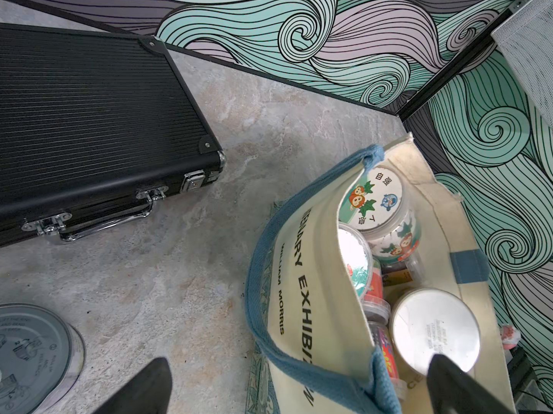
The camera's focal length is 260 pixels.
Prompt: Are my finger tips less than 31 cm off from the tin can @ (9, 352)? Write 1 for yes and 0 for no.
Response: 1

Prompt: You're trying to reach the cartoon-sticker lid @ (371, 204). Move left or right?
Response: right

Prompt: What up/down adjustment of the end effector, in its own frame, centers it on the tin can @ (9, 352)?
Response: 6 cm down

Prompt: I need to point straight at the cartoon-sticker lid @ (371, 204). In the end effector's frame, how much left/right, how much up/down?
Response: 8 cm right, 3 cm down

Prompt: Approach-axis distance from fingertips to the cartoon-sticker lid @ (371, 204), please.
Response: 20 cm

